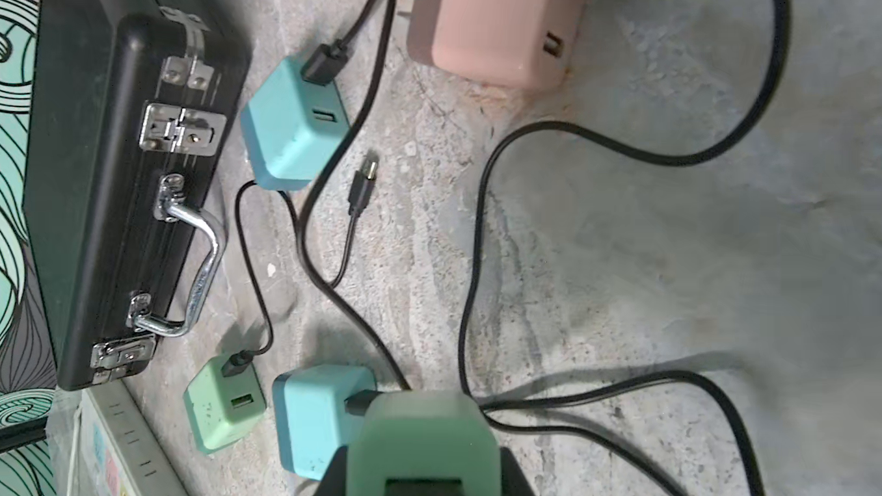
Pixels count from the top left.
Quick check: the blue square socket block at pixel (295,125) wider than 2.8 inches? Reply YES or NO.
NO
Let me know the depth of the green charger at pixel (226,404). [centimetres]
24.7 centimetres
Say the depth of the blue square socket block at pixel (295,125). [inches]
7.3 inches
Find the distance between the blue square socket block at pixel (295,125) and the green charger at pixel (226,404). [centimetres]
15.8 centimetres
